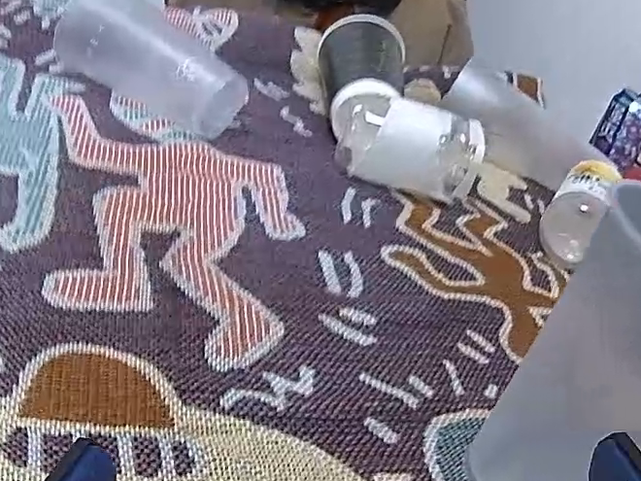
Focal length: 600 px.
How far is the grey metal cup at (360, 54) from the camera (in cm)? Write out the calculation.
Real span ≈ 8.3 cm
Edges: (318, 61), (404, 48)
Span in the image = √((404 − 318)² + (61 − 48)²) = 87 px
Distance from the camera = focal length × real span / span in the image = 600 × 8.3 / 87 = 57.2 cm
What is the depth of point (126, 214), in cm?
34.1
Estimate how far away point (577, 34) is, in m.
1.411
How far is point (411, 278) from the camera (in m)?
0.386
